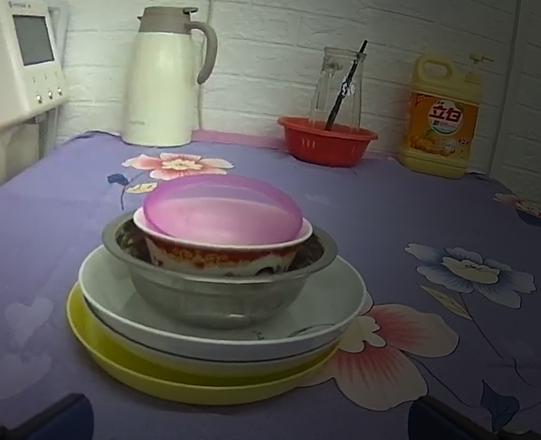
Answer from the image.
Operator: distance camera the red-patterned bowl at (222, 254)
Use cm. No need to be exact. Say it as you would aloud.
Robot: twenty-six centimetres
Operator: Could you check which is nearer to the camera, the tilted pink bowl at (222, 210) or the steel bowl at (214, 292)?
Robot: the steel bowl
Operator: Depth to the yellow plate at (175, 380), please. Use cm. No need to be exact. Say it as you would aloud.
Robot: twenty-three centimetres
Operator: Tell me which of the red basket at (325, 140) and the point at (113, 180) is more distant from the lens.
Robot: the red basket at (325, 140)
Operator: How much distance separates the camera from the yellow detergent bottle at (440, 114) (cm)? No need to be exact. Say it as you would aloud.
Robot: eighty-nine centimetres
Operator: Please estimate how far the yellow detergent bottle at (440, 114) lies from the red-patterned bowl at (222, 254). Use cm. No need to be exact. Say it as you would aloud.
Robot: seventy-six centimetres
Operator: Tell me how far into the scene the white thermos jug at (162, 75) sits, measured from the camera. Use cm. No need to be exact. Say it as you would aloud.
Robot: eighty centimetres
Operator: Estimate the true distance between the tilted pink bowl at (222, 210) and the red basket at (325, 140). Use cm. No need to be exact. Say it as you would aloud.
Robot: fifty-four centimetres
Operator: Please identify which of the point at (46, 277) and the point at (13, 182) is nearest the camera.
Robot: the point at (46, 277)
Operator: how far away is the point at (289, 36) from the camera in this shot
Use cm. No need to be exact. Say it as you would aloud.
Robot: ninety-three centimetres
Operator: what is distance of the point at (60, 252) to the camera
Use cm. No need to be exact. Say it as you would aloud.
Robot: thirty-nine centimetres
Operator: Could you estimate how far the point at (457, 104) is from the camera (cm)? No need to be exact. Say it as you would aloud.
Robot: eighty-eight centimetres
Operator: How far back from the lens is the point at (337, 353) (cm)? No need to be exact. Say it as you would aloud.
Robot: thirty centimetres
